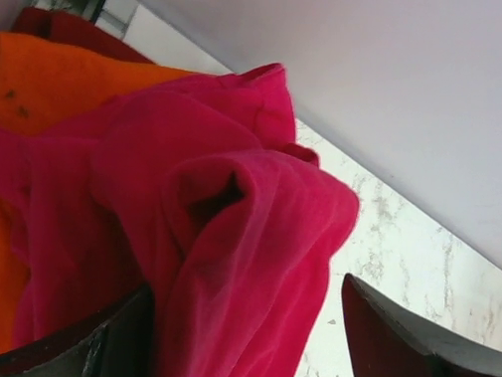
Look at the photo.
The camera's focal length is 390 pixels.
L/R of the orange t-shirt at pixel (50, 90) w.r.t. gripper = Left
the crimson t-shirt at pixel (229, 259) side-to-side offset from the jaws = Left: 0.2 inches
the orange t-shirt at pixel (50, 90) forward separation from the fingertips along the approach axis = 3.5 inches
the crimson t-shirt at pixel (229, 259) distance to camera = 4.6 inches
